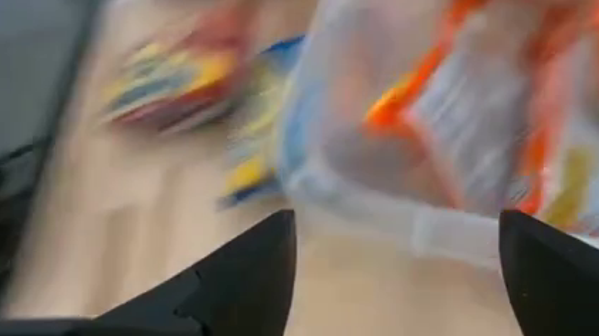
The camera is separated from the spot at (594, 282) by 6.6 centimetres.
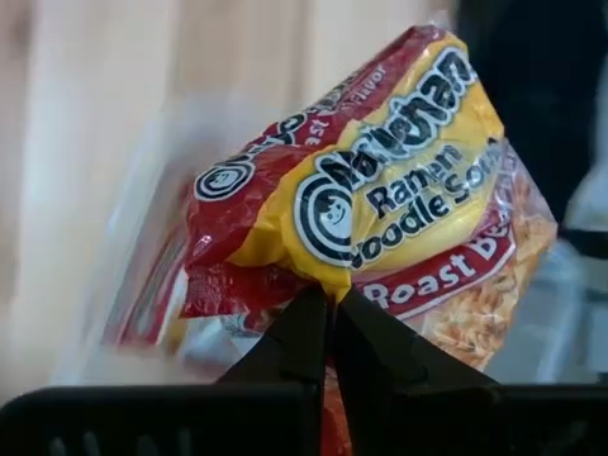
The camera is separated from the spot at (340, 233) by 9.9 centimetres.
